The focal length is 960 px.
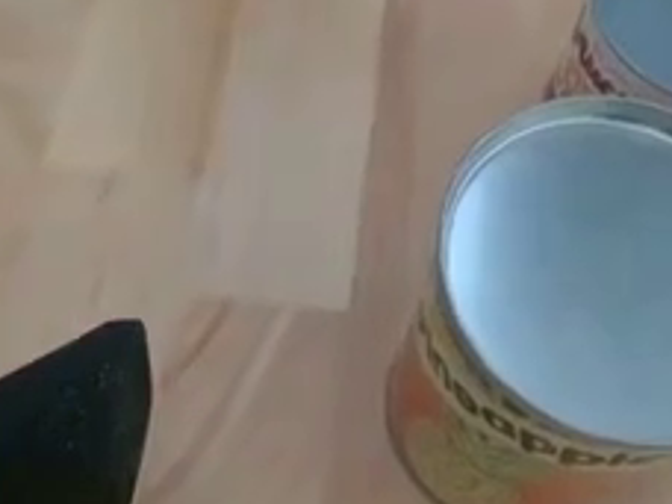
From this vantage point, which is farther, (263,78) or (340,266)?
(263,78)

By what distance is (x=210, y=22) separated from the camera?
30.4 cm

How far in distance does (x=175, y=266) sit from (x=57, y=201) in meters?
0.04

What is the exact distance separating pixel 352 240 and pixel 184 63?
7.9cm

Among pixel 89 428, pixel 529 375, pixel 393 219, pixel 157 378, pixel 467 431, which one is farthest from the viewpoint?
pixel 393 219

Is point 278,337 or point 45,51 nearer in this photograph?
point 278,337

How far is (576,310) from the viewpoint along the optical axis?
0.540 ft

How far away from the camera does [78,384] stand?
9.1 centimetres

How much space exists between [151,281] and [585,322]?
0.14 m

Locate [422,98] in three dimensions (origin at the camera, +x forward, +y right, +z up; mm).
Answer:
(296, 27, 48)

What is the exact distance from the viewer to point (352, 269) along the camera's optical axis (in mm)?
271

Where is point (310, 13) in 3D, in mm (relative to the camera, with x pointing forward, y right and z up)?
(308, -8, 78)

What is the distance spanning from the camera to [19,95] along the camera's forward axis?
290 mm

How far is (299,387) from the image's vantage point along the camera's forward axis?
0.26 meters

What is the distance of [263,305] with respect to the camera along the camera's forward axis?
26.6 centimetres

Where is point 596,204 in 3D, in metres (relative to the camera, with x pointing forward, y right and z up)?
(0.173, 0.048, 0.009)

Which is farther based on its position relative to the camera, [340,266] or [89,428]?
[340,266]

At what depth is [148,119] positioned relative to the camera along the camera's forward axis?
11.36 inches

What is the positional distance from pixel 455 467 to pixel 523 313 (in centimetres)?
6.2

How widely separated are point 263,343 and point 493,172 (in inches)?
4.18

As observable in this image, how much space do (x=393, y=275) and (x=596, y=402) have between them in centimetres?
11.7

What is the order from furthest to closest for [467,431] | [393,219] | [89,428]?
[393,219] → [467,431] → [89,428]

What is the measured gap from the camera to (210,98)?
293 mm
